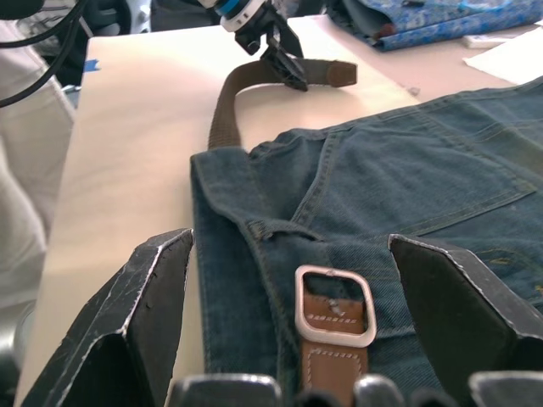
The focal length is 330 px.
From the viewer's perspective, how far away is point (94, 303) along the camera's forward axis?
0.063 metres

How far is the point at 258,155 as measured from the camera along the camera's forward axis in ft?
0.944

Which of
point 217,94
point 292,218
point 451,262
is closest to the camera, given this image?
point 451,262

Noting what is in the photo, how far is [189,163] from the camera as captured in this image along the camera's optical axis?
29.5 centimetres

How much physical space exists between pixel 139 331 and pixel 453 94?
1.378 ft

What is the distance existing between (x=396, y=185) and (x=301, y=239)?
112mm

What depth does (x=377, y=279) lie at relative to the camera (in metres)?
0.201

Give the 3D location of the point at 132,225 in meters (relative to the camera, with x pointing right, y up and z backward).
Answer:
(-0.102, -0.016, -0.242)

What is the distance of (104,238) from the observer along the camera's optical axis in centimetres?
23.4

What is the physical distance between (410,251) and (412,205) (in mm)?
178

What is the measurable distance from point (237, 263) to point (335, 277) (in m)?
0.062

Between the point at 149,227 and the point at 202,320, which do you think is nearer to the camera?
the point at 202,320

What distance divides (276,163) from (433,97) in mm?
231

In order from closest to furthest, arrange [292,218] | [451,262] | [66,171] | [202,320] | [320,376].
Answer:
[451,262], [320,376], [202,320], [292,218], [66,171]

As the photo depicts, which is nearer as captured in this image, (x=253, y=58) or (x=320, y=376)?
(x=320, y=376)

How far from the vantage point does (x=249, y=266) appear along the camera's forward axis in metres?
0.207

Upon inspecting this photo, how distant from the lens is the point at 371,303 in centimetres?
17.5

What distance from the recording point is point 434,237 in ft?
0.759

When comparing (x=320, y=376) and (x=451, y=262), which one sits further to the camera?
(x=320, y=376)

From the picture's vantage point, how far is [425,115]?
13.79 inches

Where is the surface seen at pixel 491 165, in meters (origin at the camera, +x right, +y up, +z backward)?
(0.190, 0.033, -0.285)

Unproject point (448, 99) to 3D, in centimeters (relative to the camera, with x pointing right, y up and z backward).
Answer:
(19.8, 11.7, -37.0)

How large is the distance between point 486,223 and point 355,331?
0.146 metres
